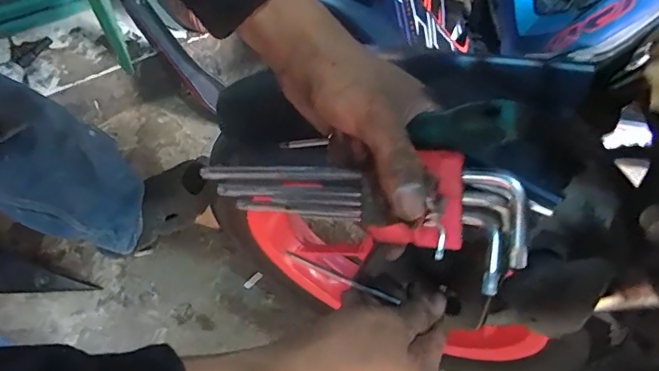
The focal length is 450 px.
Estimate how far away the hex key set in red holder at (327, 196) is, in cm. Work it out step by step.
Edges: (203, 176), (527, 199)
Actual size ≈ 19.6 cm
Size in the image = √((527 - 203)² + (199 - 176)²) = 325 px
Distance from the camera = focal length · actual size / size in the image = 450 · 19.6 / 325 = 27.1 cm
